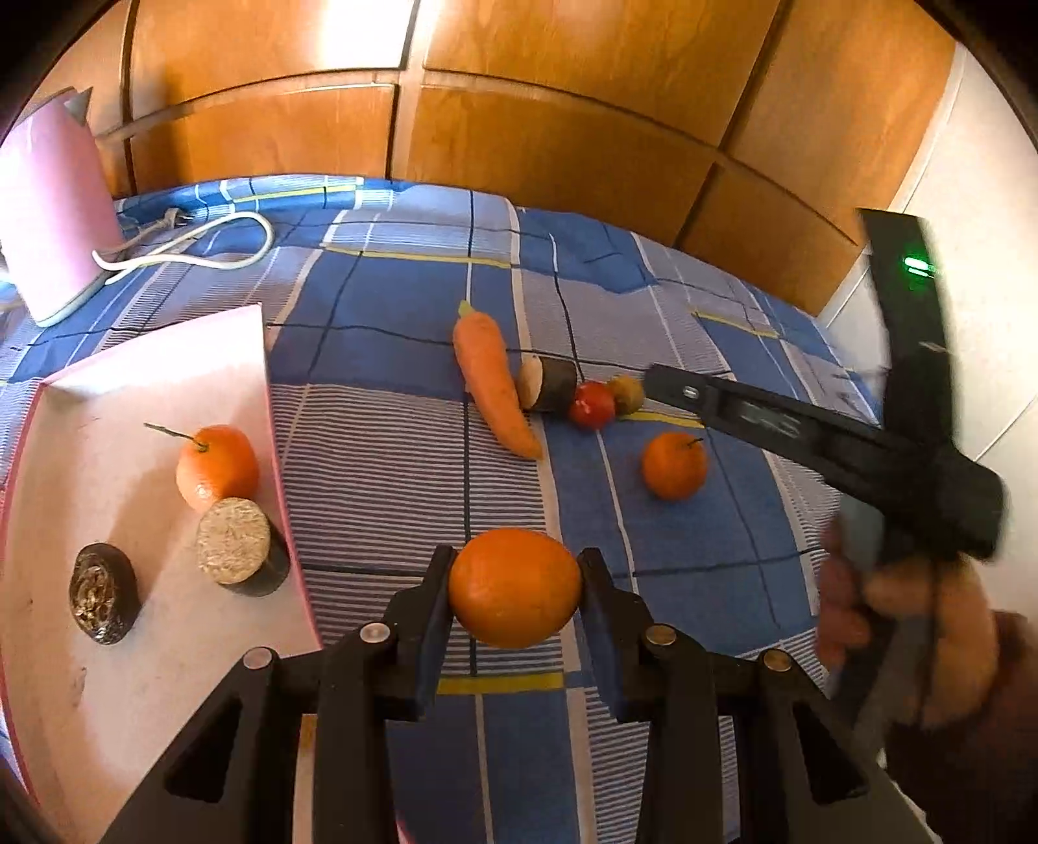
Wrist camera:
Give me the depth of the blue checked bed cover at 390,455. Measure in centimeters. 19.3 cm.
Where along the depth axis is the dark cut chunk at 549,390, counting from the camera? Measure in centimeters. 21.7 cm.
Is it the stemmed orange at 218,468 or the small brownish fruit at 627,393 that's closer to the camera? The stemmed orange.
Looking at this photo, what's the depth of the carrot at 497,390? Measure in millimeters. 213 mm.
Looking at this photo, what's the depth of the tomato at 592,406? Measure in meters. 0.225 m.
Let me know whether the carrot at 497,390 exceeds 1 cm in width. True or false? True.
